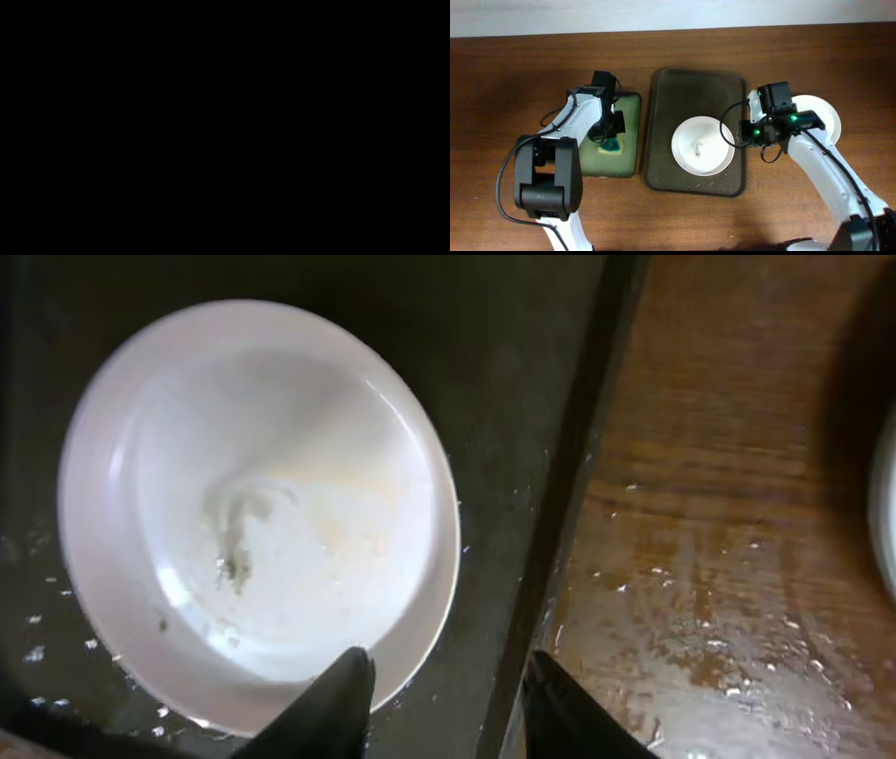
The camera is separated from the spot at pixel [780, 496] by 17.3cm.
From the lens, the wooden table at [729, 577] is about 17.9cm away.
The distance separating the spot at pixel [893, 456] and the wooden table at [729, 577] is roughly 6.6cm.
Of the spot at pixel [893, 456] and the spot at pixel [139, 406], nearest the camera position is the spot at pixel [893, 456].
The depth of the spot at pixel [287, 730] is 6.1cm.
